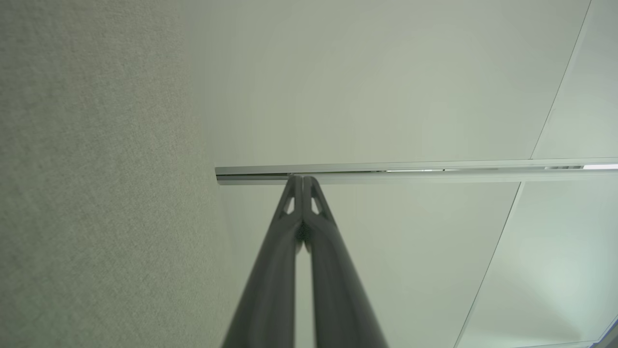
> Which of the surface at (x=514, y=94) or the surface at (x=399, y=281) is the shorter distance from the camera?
surface at (x=514, y=94)
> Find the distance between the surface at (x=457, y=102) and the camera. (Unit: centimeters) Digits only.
64.1
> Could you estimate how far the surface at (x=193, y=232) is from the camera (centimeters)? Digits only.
31.1
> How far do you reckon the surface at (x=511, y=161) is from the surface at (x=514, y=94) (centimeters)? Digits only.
20.0
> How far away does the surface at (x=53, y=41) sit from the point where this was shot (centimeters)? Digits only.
14.1
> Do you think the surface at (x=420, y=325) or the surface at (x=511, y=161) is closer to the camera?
surface at (x=511, y=161)
